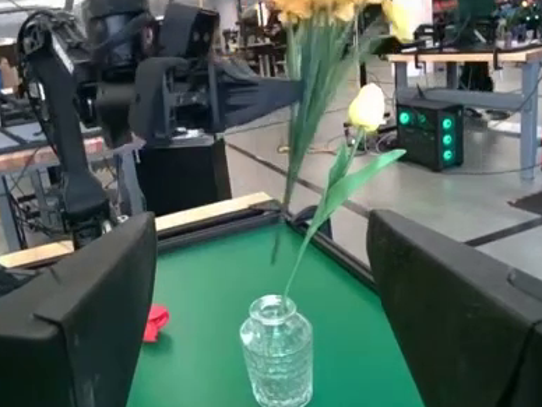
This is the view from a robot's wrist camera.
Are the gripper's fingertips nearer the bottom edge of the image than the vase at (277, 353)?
No.

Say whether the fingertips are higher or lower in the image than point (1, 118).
The fingertips are lower in the image.

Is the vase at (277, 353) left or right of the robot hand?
Right for the vase at (277, 353).

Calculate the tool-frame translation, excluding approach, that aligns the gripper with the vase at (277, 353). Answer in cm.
It's 5.2 cm right and 27.2 cm down.

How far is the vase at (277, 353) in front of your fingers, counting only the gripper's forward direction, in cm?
Around 25.0 cm to go.

